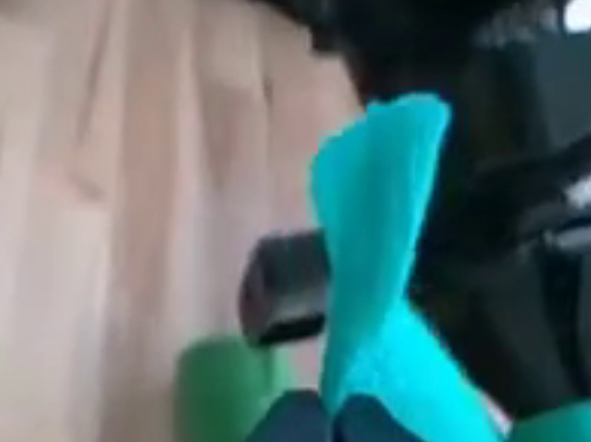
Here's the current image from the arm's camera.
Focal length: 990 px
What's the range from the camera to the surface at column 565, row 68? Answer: 27.8 cm from the camera.
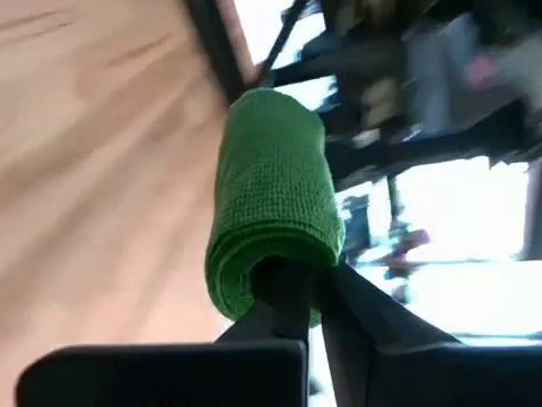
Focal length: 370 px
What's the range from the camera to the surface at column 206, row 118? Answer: 48.4 cm from the camera.
